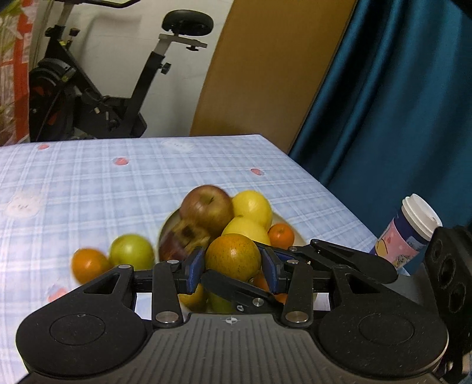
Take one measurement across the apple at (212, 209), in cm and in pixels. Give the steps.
Actual size ≈ 5.6 cm
Edge pixels: (187, 194), (230, 220)
Size in the image = √((230 - 187)² + (220 - 194)²) = 50 px
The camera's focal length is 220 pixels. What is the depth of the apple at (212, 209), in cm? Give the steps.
Distance = focal length × actual size / size in the image = 220 × 5.6 / 50 = 24.6 cm
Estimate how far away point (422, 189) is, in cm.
35.3
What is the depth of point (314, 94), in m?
0.559
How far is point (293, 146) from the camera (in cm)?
67.1
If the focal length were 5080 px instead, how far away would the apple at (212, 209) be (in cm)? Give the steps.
Distance = focal length × actual size / size in the image = 5080 × 5.6 / 50 = 569.0 cm
